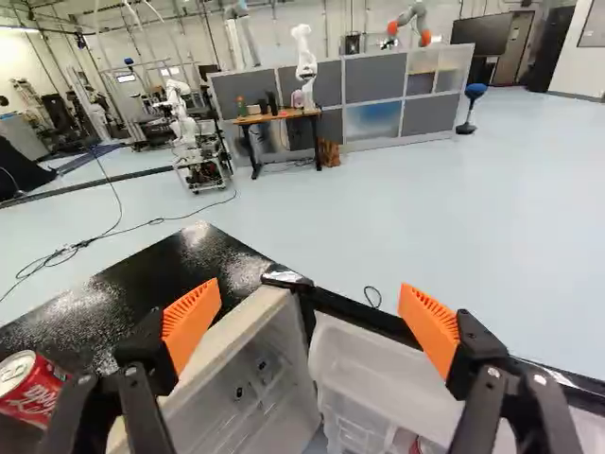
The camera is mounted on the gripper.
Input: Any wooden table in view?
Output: yep
